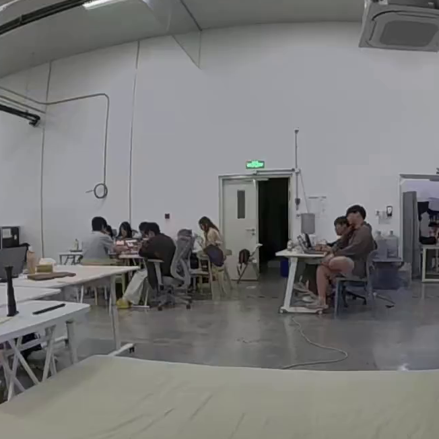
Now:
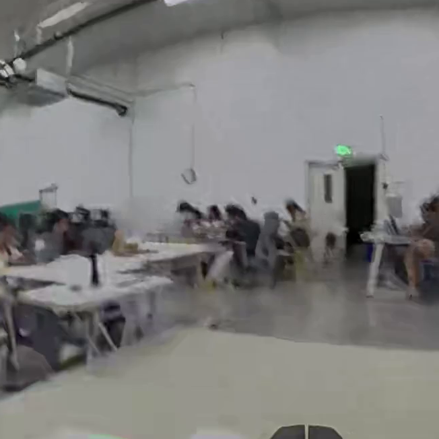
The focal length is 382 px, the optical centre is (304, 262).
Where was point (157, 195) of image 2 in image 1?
[68, 210]
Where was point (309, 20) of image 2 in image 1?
[227, 33]
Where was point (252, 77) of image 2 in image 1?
[167, 89]
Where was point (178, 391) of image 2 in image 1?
[108, 429]
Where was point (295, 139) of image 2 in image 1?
[209, 153]
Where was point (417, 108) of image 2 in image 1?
[330, 123]
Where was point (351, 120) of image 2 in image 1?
[264, 135]
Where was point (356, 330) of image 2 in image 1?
[274, 349]
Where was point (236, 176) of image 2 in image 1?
[148, 191]
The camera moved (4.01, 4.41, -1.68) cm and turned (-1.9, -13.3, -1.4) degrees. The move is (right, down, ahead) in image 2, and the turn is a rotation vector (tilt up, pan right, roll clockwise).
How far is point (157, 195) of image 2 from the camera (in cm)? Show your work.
In image 1: (68, 210)
Lens distortion: too large to triangulate
Estimated depth ≈ 850.7 cm
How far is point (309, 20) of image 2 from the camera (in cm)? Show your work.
In image 1: (227, 33)
Lens distortion: too large to triangulate
Estimated depth ≈ 701.9 cm
